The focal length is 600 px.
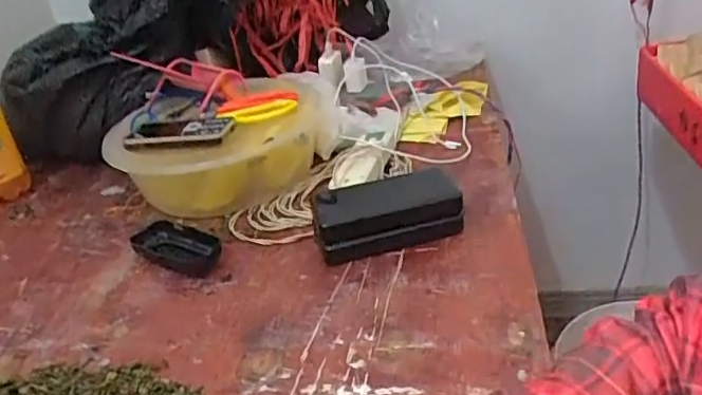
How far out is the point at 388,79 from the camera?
941 millimetres

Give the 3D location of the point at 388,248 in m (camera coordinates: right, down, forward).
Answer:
(0.039, 0.054, 0.624)

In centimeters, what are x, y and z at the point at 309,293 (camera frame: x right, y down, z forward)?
(-4.1, 9.4, 58.7)

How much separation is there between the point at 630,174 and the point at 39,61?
1.17 metres

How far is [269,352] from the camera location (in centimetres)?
52.4

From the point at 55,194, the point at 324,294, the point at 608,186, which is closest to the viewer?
the point at 324,294

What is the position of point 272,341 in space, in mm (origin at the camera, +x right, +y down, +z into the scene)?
(-71, 130, 536)

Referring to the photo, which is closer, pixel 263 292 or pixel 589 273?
pixel 263 292

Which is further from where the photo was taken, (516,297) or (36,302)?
(36,302)

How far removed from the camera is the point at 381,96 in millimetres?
897

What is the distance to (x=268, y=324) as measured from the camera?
0.56m

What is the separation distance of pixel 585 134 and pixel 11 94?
102.4cm

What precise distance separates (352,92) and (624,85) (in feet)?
1.88

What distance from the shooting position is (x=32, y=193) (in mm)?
855

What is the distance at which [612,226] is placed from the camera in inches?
54.02

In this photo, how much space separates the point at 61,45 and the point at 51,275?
0.37 meters

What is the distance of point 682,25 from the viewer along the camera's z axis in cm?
111.9

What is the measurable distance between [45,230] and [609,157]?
1.07 meters

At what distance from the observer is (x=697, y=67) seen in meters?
0.87

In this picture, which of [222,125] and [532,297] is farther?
[222,125]

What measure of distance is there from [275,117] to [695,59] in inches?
25.09

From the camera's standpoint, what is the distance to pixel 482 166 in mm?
756

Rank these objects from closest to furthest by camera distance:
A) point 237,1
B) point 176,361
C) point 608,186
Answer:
point 176,361, point 237,1, point 608,186
